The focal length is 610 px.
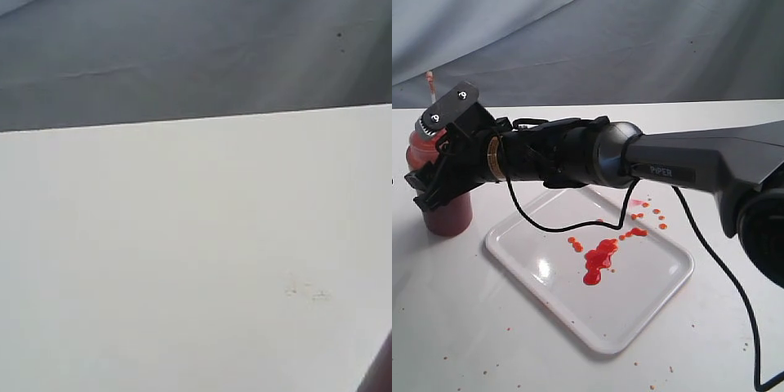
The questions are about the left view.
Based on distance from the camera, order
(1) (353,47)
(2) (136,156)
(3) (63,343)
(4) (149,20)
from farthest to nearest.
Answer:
(1) (353,47), (4) (149,20), (2) (136,156), (3) (63,343)

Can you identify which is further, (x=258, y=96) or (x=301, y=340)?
(x=258, y=96)

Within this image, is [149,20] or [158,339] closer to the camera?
[158,339]

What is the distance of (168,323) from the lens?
0.293 meters

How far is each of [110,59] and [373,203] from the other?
0.652m

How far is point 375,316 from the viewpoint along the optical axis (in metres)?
0.316

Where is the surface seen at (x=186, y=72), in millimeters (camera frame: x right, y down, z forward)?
(-17, -214, 1054)

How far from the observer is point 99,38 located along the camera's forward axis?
95.0 centimetres

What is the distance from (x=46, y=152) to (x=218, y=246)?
15.2 cm

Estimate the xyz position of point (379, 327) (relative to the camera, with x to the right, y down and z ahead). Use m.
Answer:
(0.093, 0.067, 0.308)

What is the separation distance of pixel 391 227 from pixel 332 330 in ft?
0.402

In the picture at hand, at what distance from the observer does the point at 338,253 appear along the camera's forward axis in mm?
363

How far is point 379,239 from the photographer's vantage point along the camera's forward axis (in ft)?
1.258

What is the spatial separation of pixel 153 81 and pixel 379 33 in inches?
19.48

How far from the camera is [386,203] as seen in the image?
42.6 centimetres

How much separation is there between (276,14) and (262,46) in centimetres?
6.0

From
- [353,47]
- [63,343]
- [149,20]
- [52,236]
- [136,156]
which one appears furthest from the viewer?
[353,47]

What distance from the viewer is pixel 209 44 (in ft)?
3.436

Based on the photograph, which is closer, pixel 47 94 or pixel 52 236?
pixel 52 236

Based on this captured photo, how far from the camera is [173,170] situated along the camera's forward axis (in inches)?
16.97

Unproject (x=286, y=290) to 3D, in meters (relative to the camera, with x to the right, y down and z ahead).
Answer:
(0.049, 0.051, 0.326)

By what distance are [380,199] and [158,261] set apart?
0.598 feet

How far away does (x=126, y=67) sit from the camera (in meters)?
0.998
